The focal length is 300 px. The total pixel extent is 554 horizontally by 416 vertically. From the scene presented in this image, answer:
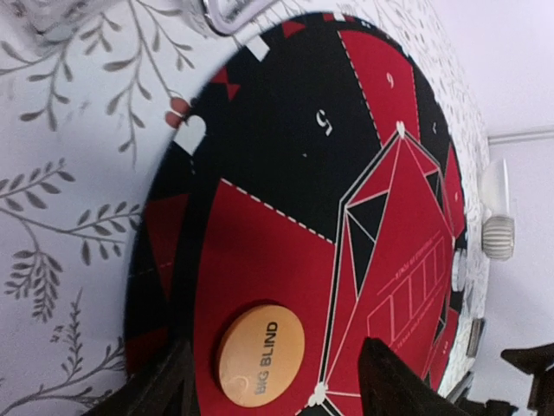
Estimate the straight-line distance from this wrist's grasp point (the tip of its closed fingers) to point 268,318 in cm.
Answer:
2.5

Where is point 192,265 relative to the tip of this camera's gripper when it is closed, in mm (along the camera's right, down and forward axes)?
(-30, -30, 8)

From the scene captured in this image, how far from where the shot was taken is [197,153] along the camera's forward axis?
104 millimetres

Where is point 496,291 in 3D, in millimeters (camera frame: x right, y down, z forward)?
(649, 255, 670)

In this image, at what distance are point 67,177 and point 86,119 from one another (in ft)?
0.06

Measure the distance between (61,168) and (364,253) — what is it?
165mm

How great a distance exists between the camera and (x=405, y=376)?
0.214ft

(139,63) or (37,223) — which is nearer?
(37,223)

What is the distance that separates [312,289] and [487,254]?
59.8 cm

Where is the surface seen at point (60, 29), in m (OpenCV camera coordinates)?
(-0.073, -0.059, 0.069)

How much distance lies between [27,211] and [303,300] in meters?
0.12

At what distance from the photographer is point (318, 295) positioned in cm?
14.6

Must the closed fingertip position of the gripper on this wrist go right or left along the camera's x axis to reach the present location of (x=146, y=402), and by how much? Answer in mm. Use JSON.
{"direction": "left", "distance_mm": 32}

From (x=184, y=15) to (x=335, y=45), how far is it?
106 millimetres

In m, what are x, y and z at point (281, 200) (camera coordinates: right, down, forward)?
(0.003, -0.002, 0.132)

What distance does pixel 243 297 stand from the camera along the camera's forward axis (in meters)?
0.12

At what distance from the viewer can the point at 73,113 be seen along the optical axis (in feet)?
0.25

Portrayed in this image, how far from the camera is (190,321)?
3.91 inches

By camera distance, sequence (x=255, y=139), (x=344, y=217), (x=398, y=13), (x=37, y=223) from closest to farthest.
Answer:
(x=37, y=223) → (x=255, y=139) → (x=344, y=217) → (x=398, y=13)

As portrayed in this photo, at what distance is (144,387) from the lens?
0.06 meters

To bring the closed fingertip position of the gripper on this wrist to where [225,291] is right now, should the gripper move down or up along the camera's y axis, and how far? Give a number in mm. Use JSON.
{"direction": "up", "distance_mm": 18}

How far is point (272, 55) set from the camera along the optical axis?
0.433 ft

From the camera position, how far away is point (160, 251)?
0.308 feet

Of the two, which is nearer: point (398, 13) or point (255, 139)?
point (255, 139)

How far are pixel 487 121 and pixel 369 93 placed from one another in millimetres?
800

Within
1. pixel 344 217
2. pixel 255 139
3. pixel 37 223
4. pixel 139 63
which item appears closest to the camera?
pixel 37 223
